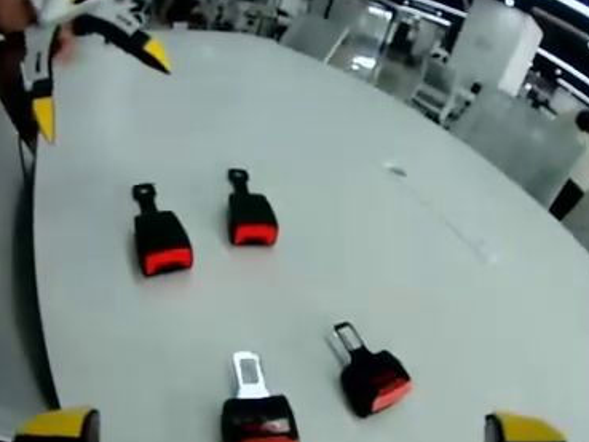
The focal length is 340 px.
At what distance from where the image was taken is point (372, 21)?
4.394m

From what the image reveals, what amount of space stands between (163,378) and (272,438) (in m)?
0.096

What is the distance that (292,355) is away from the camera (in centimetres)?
27.4

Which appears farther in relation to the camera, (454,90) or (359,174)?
(454,90)

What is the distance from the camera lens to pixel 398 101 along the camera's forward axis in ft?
4.044

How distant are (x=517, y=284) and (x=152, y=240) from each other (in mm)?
547

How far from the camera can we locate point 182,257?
30.1 cm

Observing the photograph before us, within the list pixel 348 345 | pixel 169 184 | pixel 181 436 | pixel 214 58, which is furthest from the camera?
pixel 214 58

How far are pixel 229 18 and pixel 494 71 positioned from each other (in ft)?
12.027

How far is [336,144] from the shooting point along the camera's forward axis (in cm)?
67.3

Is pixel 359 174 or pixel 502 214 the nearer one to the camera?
pixel 359 174

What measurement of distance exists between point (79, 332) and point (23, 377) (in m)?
0.065

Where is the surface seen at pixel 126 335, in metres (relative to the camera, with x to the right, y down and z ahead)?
(-0.139, 0.092, 0.243)

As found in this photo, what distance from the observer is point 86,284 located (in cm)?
26.8

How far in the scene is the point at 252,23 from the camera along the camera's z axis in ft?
14.604

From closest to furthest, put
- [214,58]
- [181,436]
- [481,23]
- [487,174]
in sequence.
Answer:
[181,436], [487,174], [214,58], [481,23]

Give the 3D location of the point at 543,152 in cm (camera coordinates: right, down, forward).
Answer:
(80.9, -25.6, 87.1)

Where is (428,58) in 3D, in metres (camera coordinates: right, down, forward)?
(1.282, -1.601, 2.809)

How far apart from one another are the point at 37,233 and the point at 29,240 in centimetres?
5.6

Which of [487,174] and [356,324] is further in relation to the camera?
[487,174]

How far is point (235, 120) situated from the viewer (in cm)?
64.2

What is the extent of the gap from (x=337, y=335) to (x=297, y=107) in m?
0.635

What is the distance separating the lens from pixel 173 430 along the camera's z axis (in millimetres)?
195
